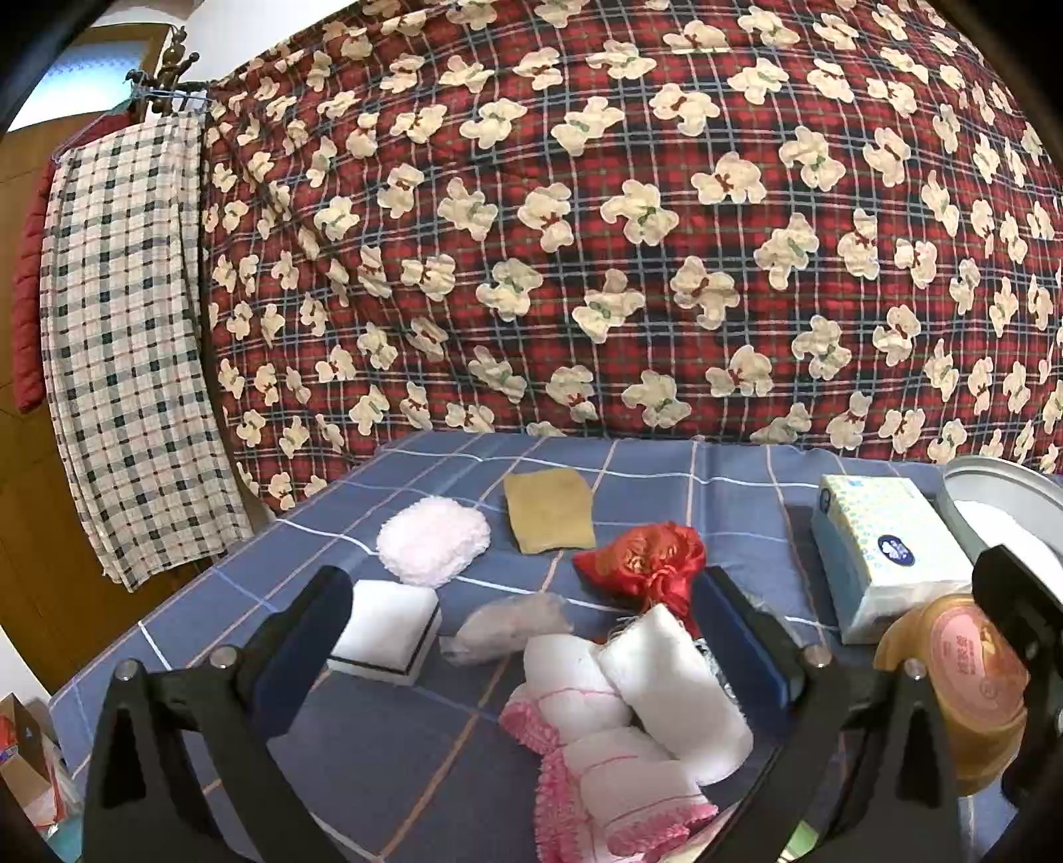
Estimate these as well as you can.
Q1. Is the yellow cloth small enough across to fit a 40 millimetres opening? Write 1 for yes and 0 for no.
A1. 0

Q2. When you look at this picture and think about how far things are from the camera, which would you say is nearer, the white sponge block or the yellow cloth?
A2. white sponge block

Q3. which is nearer, the blue checked tablecloth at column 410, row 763 or the red pouch
A3. blue checked tablecloth

